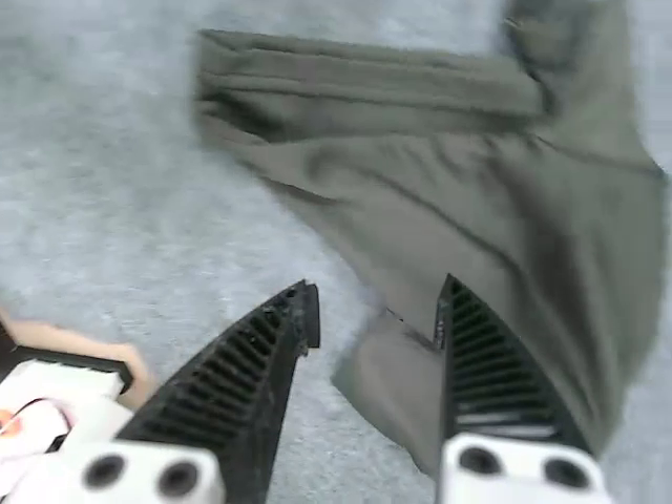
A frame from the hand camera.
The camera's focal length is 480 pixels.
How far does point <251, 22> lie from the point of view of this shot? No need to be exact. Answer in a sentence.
Its depth is about 8 inches.
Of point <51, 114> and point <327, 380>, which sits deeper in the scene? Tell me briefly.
Farther: point <327, 380>
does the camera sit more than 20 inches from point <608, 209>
no
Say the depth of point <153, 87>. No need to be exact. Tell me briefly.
Somewhere near 9 inches.
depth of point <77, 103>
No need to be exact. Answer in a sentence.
It's roughly 9 inches from the lens.
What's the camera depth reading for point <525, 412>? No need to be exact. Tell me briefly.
Estimated at 3 inches.
